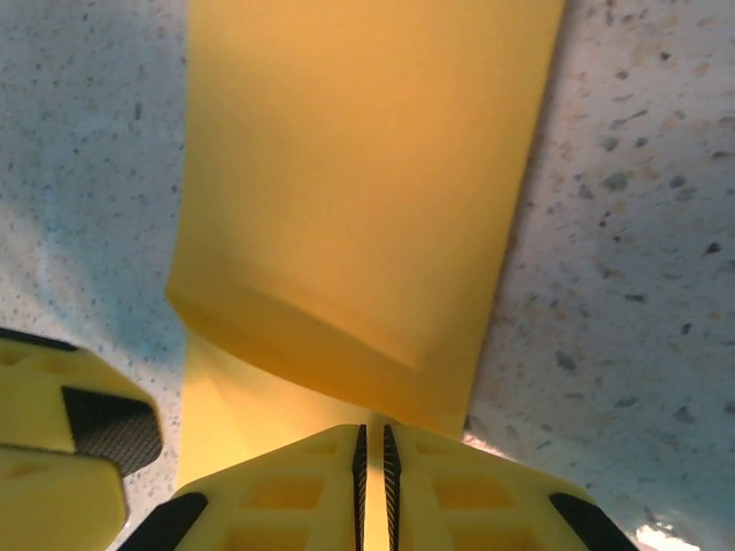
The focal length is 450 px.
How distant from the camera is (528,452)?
3.75 inches

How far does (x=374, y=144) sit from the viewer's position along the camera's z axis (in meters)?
0.10

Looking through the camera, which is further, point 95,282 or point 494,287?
point 95,282

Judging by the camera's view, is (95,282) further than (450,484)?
Yes

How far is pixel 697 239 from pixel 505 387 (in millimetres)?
45

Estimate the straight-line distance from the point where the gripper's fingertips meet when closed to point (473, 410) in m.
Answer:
0.02

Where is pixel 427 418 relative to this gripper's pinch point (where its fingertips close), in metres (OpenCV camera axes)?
(0.012, -0.002, 0.012)

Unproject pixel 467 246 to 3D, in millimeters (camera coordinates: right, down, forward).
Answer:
(21, -7, 95)

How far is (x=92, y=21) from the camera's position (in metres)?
0.15

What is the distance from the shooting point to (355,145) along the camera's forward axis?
0.346 ft

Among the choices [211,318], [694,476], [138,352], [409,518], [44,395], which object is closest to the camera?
[409,518]

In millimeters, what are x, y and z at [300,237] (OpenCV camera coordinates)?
(-18, -11, 117)

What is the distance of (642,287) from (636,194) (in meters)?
0.02

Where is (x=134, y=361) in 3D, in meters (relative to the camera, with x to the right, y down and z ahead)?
(-0.087, 0.030, 0.166)

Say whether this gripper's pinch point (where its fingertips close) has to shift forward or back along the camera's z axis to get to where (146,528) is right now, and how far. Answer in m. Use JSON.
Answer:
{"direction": "back", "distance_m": 0.038}

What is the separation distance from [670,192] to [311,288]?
80 millimetres

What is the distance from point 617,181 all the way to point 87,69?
0.560 feet

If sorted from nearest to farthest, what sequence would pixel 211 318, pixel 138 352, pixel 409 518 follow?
1. pixel 409 518
2. pixel 211 318
3. pixel 138 352

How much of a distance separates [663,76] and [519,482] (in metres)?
0.07

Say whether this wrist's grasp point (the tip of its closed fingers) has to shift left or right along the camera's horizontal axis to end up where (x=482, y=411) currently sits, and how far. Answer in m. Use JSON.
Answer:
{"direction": "right", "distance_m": 0.024}

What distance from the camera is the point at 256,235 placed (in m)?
0.12

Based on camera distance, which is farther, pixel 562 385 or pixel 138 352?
pixel 138 352

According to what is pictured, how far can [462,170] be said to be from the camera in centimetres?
9.4

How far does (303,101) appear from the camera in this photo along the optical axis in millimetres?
111

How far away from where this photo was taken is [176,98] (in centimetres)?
13.5

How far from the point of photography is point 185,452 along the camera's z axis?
0.16 m
